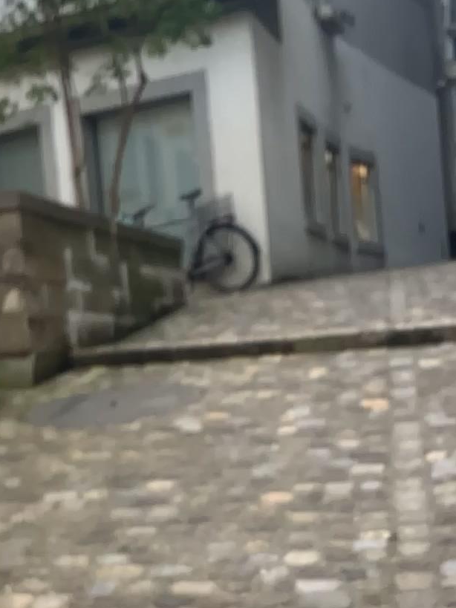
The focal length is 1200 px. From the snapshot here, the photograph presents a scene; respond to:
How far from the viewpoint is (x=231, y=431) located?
4080mm

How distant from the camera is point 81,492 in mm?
3521

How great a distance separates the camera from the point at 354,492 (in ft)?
10.7

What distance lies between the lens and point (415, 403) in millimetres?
4242

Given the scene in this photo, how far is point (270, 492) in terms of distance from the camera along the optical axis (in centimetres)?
335

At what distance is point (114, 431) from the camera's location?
13.9 feet
